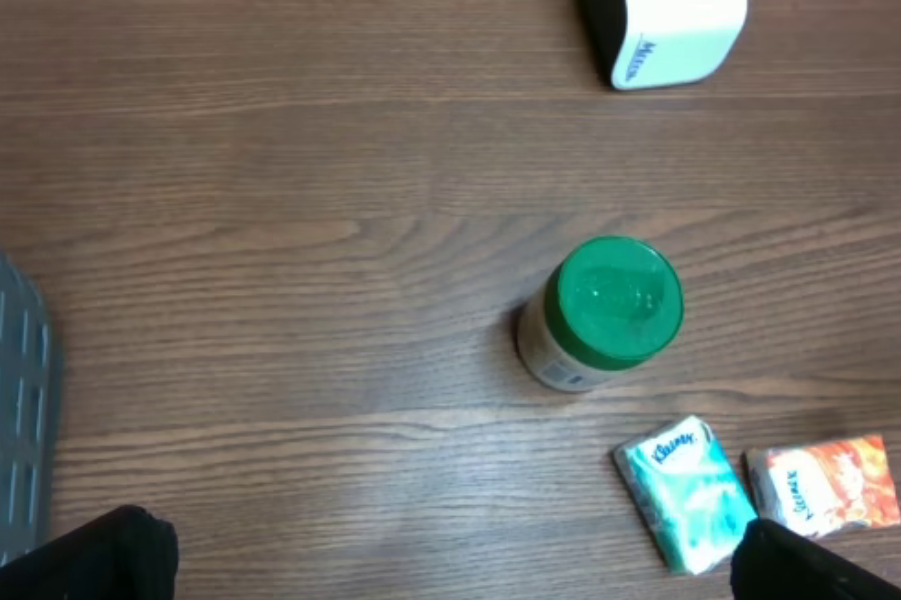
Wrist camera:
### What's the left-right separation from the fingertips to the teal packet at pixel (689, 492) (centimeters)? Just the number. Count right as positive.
13.1

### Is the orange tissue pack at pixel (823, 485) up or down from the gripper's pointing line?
down

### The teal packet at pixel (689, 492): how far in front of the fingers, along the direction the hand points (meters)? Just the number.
0.183

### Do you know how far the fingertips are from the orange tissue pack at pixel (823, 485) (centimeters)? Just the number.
32.3

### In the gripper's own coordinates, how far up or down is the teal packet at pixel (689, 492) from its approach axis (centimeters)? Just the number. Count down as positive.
15.0

